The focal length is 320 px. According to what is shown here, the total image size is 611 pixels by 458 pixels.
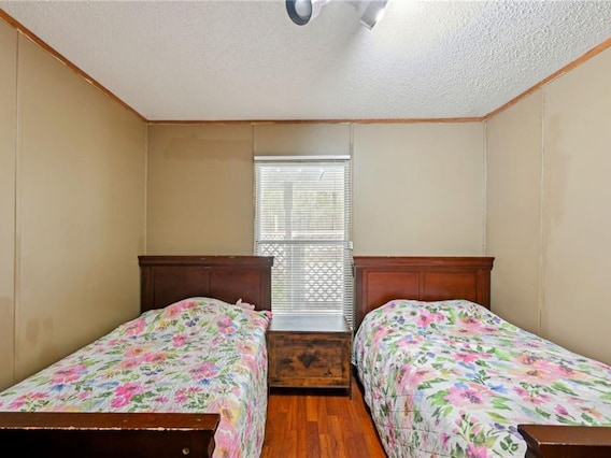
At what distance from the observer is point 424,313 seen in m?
2.50

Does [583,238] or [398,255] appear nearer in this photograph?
[583,238]

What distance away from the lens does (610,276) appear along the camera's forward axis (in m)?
1.75

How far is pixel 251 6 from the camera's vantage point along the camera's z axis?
1.43 meters

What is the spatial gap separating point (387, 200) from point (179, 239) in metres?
1.93

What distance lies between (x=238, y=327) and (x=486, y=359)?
5.20 feet

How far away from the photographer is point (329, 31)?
162 cm

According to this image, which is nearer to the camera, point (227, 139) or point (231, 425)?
point (231, 425)

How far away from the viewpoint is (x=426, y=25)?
1.58 metres

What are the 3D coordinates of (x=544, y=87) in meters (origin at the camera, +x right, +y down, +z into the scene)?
(1.59, -0.94, 2.20)

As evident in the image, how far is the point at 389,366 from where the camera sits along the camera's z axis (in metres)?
1.93

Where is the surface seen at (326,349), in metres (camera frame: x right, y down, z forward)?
(0.16, 0.92, 2.43)

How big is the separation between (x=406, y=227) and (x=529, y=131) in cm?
113

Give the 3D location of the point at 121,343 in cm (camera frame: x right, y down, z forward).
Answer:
(-119, 74, 201)

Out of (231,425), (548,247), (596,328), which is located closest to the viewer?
(231,425)

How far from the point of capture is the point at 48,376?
150 cm

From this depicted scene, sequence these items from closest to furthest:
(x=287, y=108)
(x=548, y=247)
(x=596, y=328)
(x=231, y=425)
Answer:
(x=231, y=425), (x=596, y=328), (x=548, y=247), (x=287, y=108)

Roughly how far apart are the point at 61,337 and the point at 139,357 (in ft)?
1.57

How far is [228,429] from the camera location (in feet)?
4.04

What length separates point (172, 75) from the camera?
6.71 feet

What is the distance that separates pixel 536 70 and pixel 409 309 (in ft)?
5.90

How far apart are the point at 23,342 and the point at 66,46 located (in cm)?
157

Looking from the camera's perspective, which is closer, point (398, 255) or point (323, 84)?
point (323, 84)
